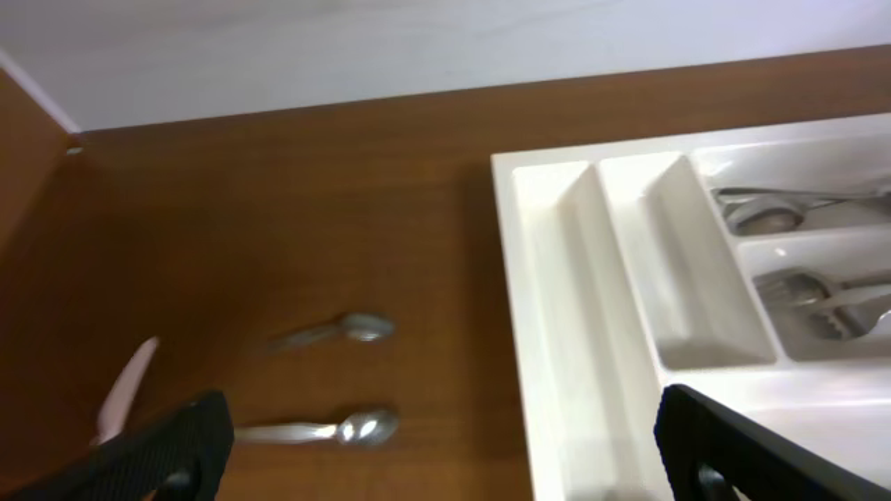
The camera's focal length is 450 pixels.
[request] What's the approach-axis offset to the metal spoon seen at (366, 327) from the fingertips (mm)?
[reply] 250
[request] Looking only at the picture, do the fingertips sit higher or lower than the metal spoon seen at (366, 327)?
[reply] lower
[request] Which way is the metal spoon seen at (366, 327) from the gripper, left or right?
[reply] left
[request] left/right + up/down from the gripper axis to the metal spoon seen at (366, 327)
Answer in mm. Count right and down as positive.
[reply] -69, 158
